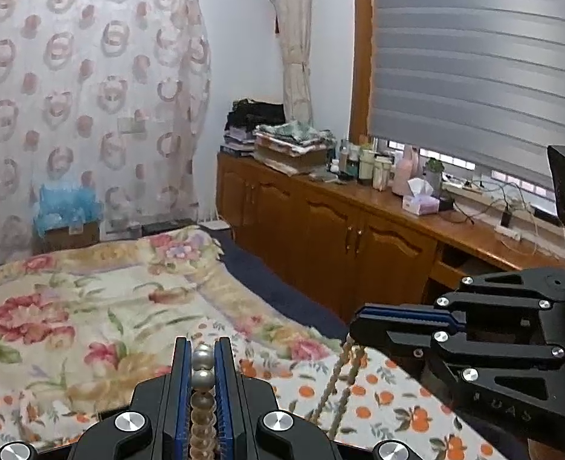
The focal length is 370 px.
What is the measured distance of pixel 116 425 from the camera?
67 millimetres

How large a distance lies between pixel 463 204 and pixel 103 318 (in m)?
1.575

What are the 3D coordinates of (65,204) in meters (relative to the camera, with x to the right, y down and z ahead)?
(-1.159, -0.156, 1.762)

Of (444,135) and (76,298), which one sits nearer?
(76,298)

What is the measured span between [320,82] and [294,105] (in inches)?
8.84

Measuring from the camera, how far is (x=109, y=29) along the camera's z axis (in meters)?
1.662

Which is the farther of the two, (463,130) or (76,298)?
(463,130)

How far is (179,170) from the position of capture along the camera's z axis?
2.172m

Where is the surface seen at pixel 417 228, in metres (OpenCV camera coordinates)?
(0.533, -0.012, 1.390)

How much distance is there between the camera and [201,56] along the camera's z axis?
2.048m

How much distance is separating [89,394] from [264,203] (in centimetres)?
153.9

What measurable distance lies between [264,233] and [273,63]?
119.3 cm

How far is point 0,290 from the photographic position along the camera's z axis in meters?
0.970

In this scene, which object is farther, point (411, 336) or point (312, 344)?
point (312, 344)

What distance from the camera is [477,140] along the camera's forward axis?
1582 millimetres

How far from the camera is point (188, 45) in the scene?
1.972 meters

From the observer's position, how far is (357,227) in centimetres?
162.1

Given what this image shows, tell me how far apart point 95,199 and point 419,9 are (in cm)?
207.2

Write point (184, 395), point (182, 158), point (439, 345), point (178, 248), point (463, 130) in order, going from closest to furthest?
point (184, 395) → point (439, 345) → point (178, 248) → point (463, 130) → point (182, 158)

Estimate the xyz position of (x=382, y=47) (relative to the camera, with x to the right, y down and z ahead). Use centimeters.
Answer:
(60.2, -101.2, 186.8)

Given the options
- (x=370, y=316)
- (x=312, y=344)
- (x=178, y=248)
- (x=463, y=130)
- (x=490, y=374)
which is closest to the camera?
(x=490, y=374)

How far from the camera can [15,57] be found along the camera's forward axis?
1.385 meters

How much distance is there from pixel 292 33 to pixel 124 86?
104.5 centimetres
